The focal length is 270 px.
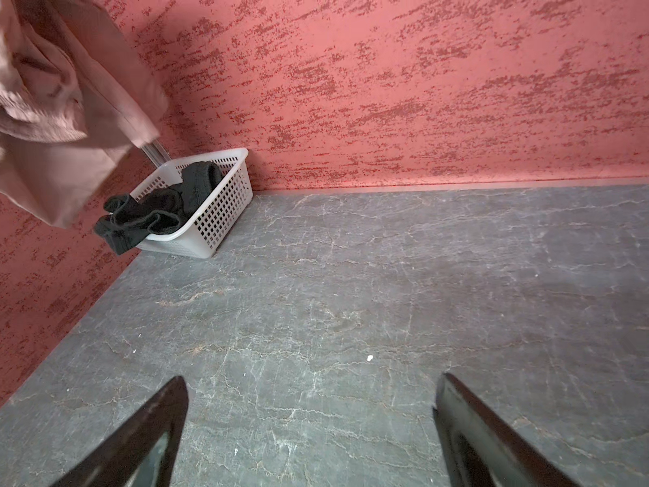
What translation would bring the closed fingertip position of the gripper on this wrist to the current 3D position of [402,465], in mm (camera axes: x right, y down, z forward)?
(77, 141, 164)

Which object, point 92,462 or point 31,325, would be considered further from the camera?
point 31,325

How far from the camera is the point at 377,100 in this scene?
16.65 inches

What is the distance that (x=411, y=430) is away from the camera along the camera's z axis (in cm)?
27.3

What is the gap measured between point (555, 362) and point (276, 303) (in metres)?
0.329

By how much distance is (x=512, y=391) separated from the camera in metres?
0.267

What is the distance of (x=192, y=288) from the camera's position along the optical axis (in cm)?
52.3

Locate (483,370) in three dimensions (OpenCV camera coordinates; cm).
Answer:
(15.6, 11.7, 28.6)

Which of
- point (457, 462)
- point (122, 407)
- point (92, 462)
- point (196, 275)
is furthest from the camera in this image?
point (196, 275)

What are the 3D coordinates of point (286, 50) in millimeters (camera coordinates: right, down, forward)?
(-61, -281, 416)

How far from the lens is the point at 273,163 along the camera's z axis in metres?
0.615

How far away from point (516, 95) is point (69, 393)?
32.07 inches

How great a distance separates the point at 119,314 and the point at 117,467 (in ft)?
2.071

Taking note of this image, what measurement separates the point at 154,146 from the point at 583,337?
914 mm

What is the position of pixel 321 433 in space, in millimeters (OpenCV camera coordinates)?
(-5, 189, 296)

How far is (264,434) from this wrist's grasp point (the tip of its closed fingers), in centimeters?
27.5

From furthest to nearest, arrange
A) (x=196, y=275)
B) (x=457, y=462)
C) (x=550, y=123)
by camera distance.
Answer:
(x=196, y=275) > (x=550, y=123) > (x=457, y=462)

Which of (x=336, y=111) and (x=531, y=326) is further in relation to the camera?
(x=336, y=111)

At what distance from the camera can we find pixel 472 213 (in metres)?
0.411

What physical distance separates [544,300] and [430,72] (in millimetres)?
292

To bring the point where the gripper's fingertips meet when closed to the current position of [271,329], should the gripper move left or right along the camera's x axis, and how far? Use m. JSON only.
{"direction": "left", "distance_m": 0.072}

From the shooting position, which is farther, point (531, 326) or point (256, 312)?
point (256, 312)

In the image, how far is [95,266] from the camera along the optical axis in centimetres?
65.3

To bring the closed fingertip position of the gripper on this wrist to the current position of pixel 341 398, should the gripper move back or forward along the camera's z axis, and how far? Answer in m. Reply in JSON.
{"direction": "forward", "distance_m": 0.216}

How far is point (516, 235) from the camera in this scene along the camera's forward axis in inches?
14.38

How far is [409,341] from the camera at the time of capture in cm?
32.7

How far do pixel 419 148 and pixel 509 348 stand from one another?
0.300 metres
